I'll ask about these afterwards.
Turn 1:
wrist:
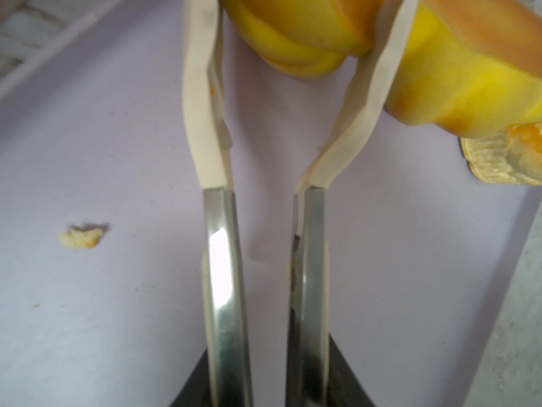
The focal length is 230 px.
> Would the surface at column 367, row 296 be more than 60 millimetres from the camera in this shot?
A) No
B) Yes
B
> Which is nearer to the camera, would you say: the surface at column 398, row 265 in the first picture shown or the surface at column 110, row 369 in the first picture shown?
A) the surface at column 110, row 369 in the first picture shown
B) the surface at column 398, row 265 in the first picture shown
A
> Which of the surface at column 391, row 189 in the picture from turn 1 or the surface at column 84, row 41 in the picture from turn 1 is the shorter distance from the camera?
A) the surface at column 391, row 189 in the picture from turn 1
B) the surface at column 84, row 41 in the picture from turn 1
B
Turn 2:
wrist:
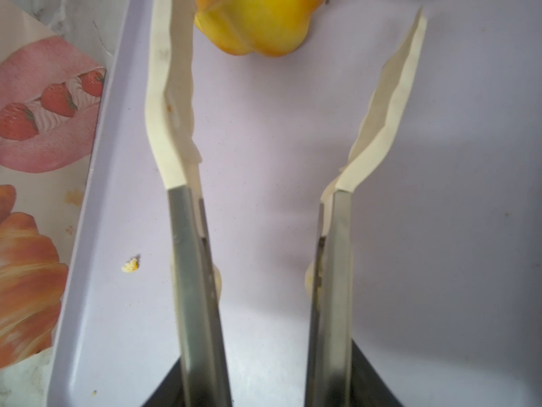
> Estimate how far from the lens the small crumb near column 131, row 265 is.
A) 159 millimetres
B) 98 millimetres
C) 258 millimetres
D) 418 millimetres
A
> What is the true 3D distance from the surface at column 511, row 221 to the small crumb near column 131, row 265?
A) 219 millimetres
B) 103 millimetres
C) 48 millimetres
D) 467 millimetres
A
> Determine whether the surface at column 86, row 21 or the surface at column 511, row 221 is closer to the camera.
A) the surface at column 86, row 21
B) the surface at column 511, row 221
B
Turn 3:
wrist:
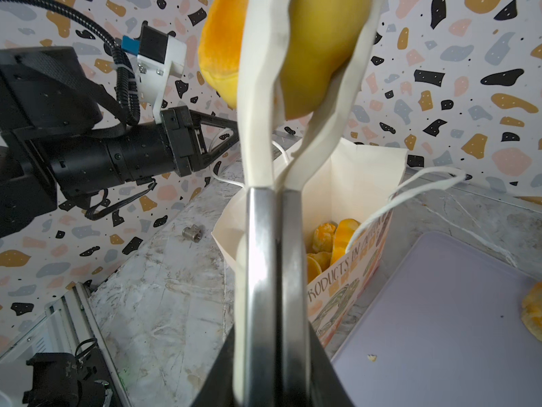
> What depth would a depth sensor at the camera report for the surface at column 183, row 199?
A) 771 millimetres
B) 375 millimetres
A
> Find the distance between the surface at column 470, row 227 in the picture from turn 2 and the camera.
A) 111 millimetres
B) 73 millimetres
A
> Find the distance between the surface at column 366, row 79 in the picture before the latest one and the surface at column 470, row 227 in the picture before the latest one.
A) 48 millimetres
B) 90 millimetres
B
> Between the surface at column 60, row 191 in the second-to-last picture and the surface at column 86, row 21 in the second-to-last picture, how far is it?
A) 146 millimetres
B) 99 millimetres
A
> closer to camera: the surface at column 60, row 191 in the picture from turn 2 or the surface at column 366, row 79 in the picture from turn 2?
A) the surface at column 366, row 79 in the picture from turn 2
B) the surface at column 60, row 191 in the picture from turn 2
A
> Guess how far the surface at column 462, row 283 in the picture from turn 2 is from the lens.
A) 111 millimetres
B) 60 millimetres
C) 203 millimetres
A
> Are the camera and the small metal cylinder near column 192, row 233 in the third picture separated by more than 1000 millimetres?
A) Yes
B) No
B
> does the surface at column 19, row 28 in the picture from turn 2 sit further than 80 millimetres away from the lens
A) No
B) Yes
B
